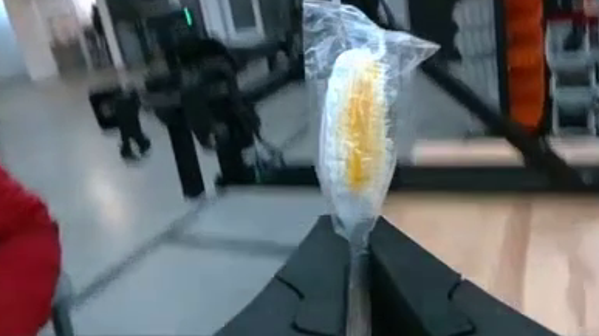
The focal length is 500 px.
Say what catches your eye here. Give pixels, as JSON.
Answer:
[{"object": "clear crinkly wrapper", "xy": [356, 123]}]

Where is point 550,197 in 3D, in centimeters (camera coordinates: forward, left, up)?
(58.4, -29.3, -3.4)

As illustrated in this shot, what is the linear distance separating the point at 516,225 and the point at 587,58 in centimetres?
167.9

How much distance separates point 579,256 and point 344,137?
0.456 meters

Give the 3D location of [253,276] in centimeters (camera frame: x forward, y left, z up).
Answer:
(213.9, 19.6, -45.7)

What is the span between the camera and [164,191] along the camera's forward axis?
3286mm

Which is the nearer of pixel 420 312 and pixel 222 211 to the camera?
pixel 420 312

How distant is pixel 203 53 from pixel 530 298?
459 millimetres

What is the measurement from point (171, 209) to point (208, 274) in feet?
2.825

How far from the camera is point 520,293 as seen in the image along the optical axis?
44.0cm

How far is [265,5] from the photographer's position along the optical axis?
15.324 feet

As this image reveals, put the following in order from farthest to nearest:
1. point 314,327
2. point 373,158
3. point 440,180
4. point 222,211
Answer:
point 222,211 > point 440,180 > point 373,158 > point 314,327

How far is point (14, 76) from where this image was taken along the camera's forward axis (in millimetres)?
4789

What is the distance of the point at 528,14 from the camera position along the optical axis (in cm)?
216.9

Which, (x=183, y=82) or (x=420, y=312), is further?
(x=183, y=82)

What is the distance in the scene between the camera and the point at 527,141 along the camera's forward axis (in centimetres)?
57.6

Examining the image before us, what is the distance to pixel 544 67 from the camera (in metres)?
2.119

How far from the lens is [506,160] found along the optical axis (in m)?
0.651
